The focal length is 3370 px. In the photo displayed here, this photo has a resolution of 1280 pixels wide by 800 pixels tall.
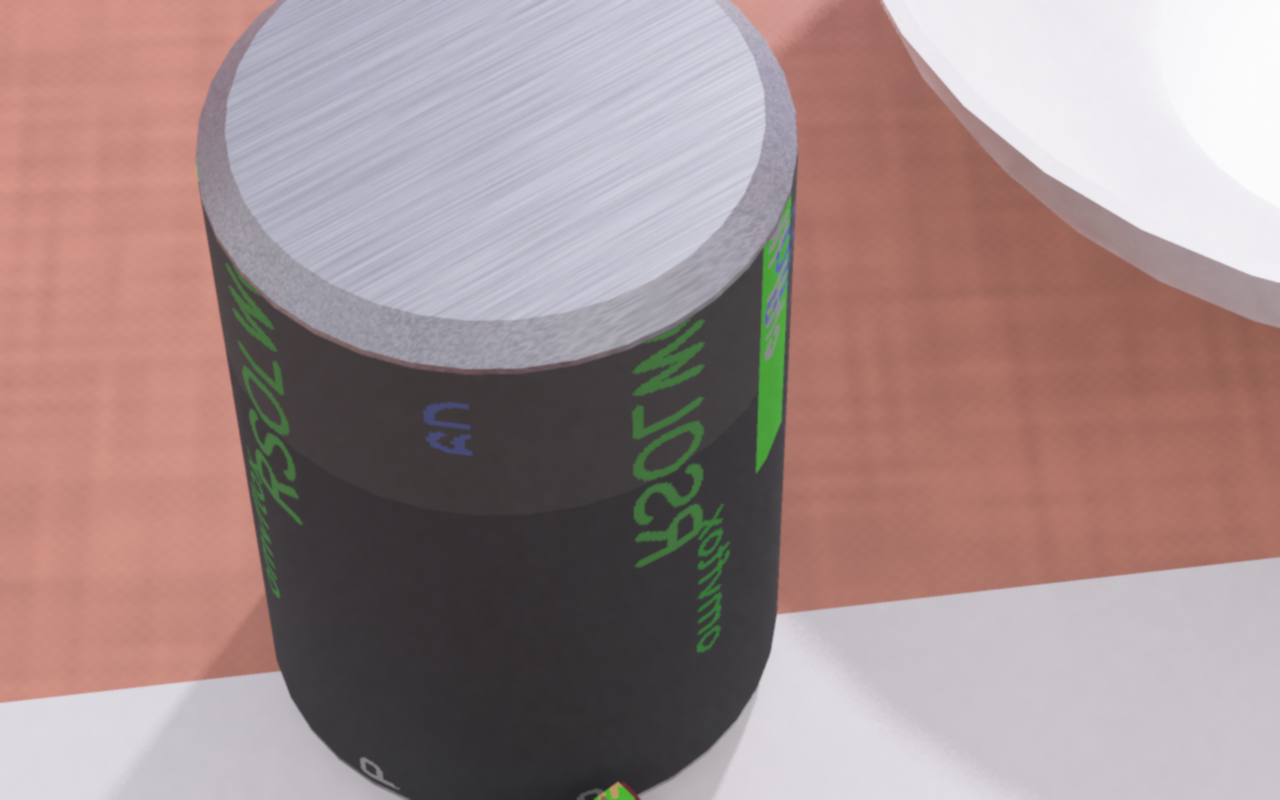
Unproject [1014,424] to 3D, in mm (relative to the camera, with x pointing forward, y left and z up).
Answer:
(521, -58, -4)

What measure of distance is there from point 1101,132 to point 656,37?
14.9 centimetres

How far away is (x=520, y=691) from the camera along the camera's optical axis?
44.5cm

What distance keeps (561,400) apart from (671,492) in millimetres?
30

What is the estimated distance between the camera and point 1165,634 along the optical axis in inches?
19.51

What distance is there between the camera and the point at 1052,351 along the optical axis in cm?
53.0

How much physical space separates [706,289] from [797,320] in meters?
0.14

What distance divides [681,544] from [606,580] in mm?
11

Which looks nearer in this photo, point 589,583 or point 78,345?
point 589,583

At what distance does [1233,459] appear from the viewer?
516 millimetres

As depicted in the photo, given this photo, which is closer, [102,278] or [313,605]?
[313,605]

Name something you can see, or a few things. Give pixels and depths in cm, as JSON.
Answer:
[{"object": "can", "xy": [509, 376], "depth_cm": 39.3}]

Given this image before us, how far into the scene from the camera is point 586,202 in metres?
0.40

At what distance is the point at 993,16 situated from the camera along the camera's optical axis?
551 millimetres

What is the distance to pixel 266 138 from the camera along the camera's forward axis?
1.340 feet

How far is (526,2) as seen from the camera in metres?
0.42

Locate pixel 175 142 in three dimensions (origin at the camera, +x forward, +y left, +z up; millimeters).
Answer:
(558, 77, 43)

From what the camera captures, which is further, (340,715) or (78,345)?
(78,345)
